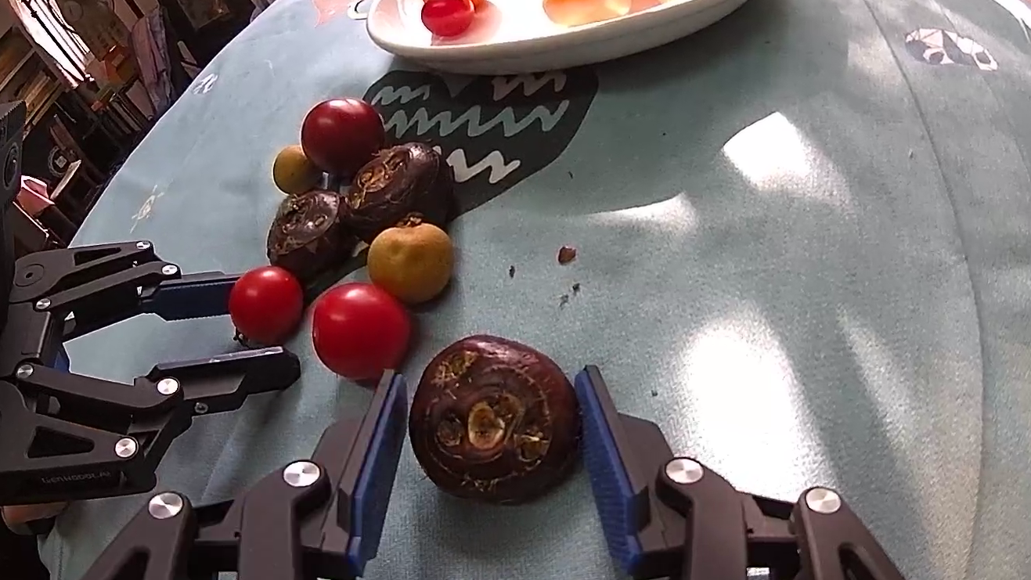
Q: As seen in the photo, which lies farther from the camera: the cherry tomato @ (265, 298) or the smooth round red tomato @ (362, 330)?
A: cherry tomato
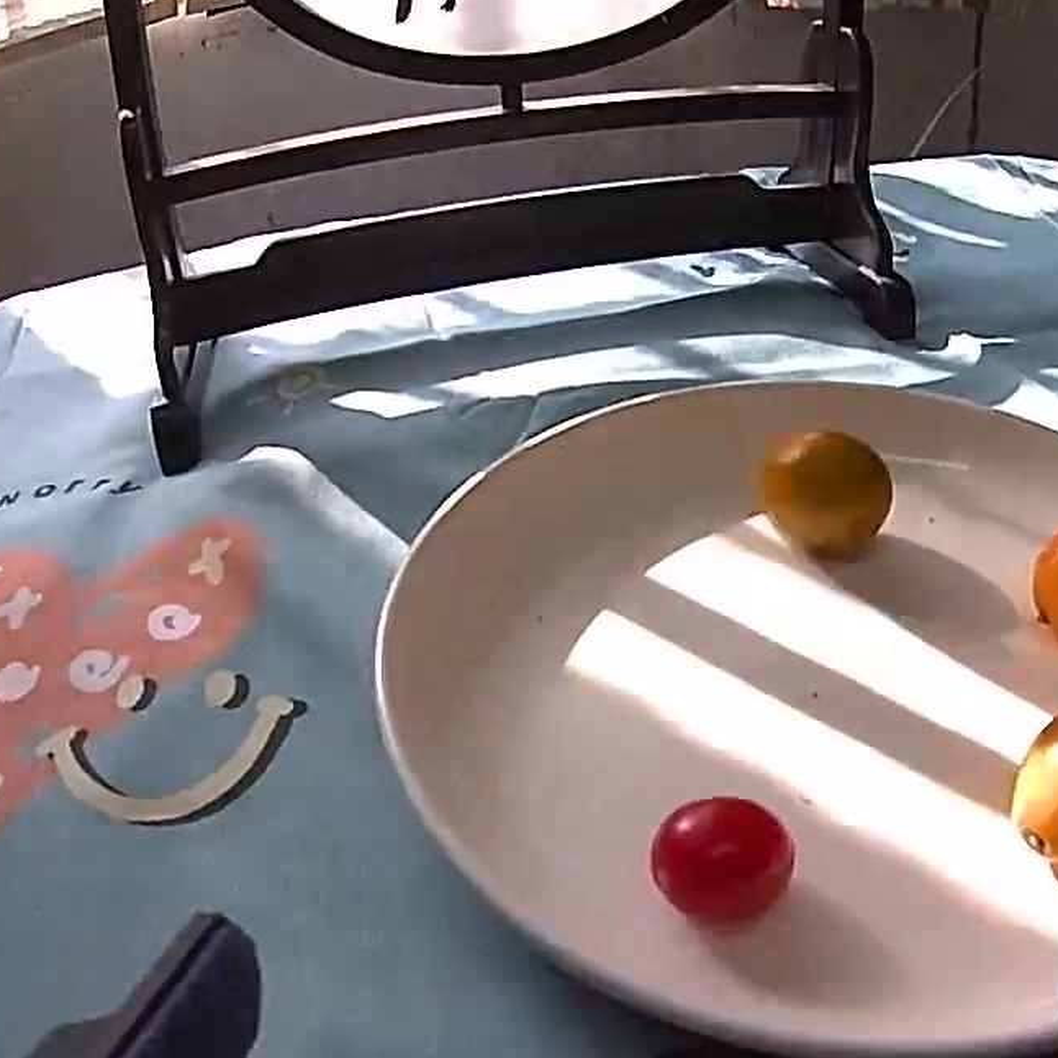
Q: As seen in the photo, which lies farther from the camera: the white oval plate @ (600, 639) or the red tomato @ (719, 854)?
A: white oval plate
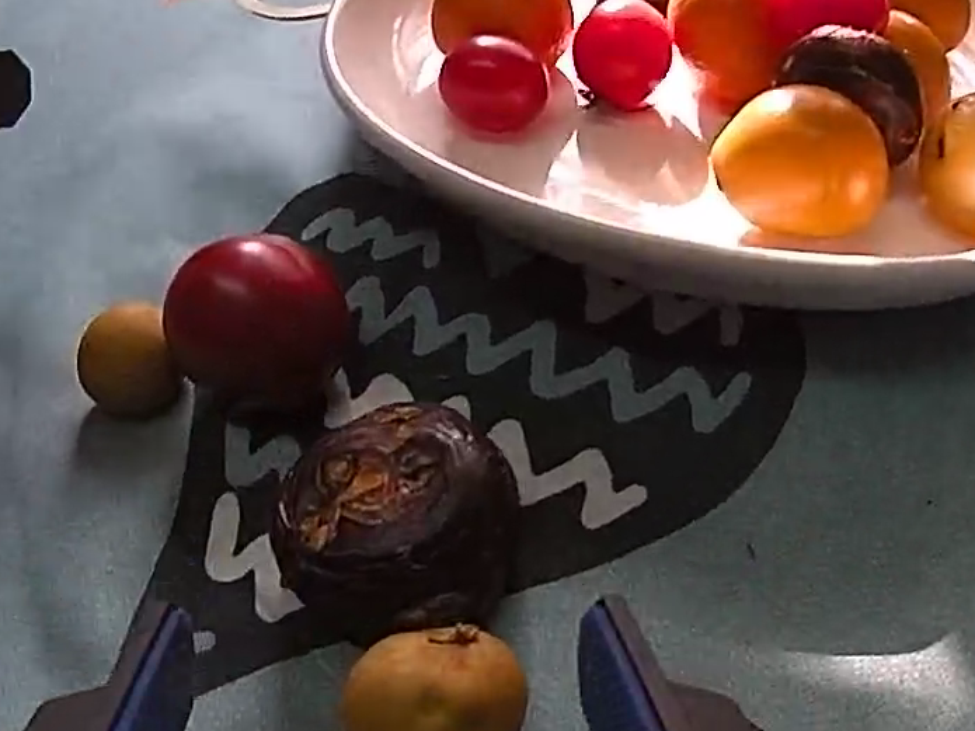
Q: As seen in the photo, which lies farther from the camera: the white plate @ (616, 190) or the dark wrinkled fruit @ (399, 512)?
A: white plate
